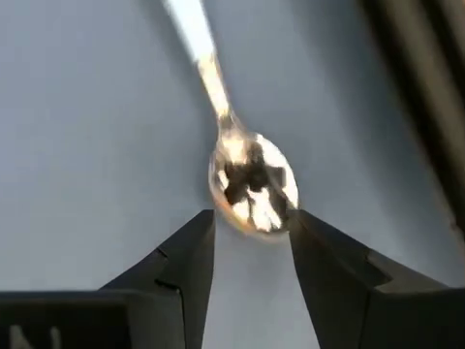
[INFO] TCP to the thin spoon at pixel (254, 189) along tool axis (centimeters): 1.1
